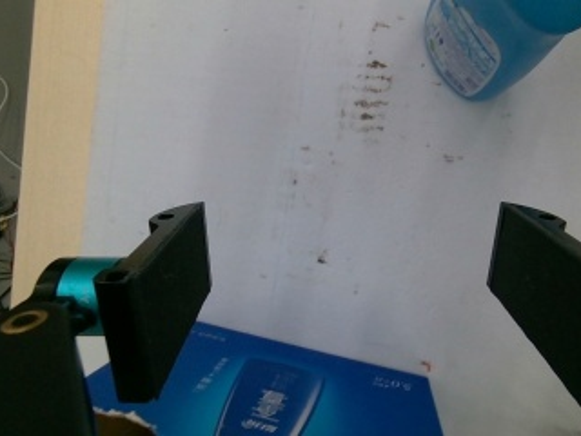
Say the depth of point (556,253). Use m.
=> 0.077 m
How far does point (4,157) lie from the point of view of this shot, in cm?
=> 121.7 cm
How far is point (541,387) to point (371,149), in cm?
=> 26.1 cm
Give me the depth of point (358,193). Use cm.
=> 35.1 cm
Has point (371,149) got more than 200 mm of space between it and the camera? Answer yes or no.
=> yes
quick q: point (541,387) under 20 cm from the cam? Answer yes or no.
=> no
